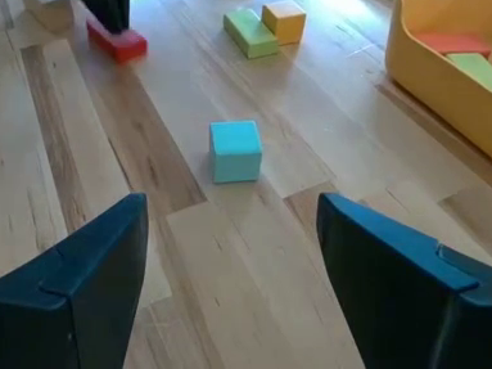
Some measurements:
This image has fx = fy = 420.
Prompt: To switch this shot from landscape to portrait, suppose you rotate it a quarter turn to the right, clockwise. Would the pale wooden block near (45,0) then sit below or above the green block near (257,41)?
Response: Above.

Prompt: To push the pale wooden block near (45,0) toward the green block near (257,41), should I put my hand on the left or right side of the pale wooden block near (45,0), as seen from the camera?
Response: Left.

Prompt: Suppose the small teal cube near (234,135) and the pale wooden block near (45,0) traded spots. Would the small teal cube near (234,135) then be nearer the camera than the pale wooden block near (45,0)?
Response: No.

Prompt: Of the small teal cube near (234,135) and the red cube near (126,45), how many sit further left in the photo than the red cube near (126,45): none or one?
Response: None.

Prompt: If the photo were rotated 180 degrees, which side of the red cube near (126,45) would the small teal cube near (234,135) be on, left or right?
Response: Left.

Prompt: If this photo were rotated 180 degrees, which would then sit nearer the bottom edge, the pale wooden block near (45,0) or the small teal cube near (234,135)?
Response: The pale wooden block.

